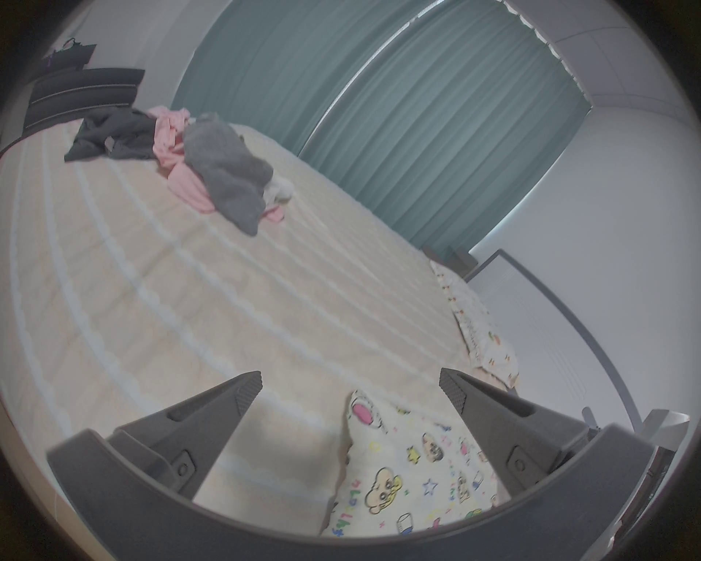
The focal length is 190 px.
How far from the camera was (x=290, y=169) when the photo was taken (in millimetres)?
776

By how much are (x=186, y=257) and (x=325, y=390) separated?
10.02 inches

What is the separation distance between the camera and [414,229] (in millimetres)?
1532

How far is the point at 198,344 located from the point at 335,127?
1.572 meters

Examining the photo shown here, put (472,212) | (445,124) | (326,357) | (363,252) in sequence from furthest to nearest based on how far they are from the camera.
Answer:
(472,212), (445,124), (363,252), (326,357)

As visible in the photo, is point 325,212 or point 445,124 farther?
point 445,124

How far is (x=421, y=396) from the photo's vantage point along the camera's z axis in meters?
0.307

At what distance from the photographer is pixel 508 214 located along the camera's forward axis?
130.3 cm

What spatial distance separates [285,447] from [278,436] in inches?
0.51

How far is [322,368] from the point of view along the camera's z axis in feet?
0.774

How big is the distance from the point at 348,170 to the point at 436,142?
27.79 inches

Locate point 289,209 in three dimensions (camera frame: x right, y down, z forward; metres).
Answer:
(-0.162, -0.193, 0.485)

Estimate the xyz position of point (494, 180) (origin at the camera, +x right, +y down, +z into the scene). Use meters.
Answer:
(1.193, -0.825, 1.201)

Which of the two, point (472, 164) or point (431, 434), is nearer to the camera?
point (431, 434)

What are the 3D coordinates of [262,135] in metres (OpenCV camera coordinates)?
(-0.578, -0.966, 1.002)

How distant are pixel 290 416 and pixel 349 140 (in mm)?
1581

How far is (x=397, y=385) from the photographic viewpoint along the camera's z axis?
0.964 feet

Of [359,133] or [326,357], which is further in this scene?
[359,133]

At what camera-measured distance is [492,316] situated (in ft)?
3.109

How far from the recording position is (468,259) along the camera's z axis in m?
1.423

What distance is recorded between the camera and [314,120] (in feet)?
3.749

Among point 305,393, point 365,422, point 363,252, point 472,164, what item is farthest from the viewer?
point 472,164

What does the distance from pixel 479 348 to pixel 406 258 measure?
0.513 metres
